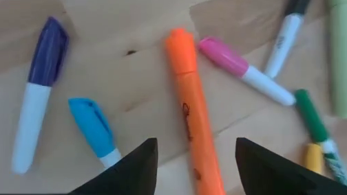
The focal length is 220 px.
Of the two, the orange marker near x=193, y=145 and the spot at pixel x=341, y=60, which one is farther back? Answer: The spot at pixel x=341, y=60.
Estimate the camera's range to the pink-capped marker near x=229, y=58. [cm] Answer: About 15.4 cm.
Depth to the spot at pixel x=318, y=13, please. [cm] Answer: About 18.6 cm.
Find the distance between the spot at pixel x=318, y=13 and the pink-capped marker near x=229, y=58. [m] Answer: About 0.098 m.
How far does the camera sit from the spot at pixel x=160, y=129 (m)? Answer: About 0.150 m.
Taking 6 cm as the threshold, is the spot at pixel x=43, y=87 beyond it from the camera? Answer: Yes.
